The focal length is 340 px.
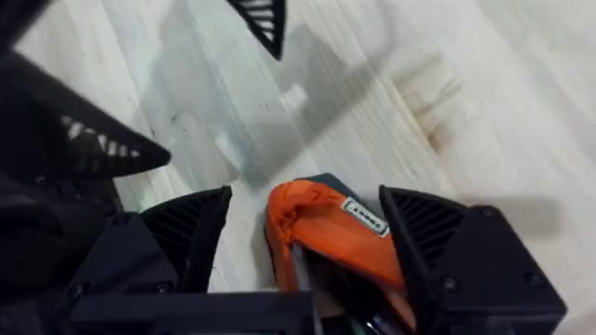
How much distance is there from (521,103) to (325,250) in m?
0.20

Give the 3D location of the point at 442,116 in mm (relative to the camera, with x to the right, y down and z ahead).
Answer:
(115, -37, 279)

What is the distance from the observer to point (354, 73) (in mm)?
302

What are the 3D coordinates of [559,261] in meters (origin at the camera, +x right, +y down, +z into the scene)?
(0.185, 0.071, 0.245)

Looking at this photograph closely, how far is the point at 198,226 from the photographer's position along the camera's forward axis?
144 millimetres

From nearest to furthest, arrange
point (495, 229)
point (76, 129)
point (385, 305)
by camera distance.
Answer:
point (495, 229)
point (76, 129)
point (385, 305)

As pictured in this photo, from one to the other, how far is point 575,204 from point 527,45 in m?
0.13

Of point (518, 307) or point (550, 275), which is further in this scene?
point (550, 275)

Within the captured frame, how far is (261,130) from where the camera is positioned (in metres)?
0.32

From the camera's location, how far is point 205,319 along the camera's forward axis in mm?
91

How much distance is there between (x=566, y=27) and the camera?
266 millimetres

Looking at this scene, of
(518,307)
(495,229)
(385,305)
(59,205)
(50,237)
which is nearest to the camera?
(518,307)

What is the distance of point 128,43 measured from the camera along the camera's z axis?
14.46 inches

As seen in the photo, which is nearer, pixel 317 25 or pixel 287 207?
pixel 287 207

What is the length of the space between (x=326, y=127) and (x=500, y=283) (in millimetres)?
204

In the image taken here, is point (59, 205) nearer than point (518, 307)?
No

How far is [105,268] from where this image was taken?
0.375 ft

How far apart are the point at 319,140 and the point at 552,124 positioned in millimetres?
180

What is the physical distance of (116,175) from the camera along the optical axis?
0.20 meters

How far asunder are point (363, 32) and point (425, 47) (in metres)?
0.06

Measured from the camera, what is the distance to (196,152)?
33.0 centimetres

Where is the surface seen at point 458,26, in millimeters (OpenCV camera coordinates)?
(131, -114, 286)

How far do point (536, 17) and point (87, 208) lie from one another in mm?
419
